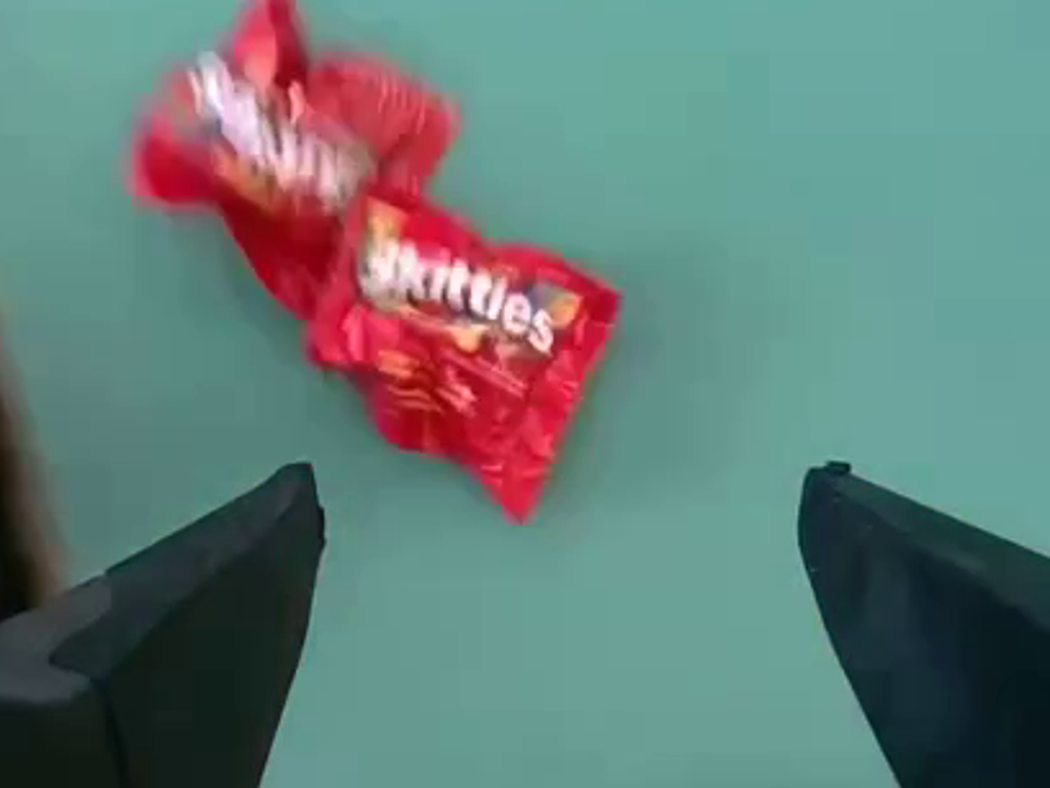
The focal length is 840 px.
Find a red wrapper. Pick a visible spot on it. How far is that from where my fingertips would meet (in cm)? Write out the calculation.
Where the fingertips would meet: pixel (565, 505), depth: about 11.0 cm
Red wrapper: pixel (461, 323), depth: about 22.4 cm
Ahead = object depth - fingertip depth = 22.4 - 11.0 = 11.4 cm
Right of the fingertips: about -1.7 cm
Down from the fingertips: about -2.9 cm
Distance = sqrt(ahead^2 + right^2 + down^2) = sqrt(11.4^2 + (-1.7)^2 + (-2.9)^2) = 11.9 cm
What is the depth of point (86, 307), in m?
0.25
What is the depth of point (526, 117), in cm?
24.7
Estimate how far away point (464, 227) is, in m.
0.23
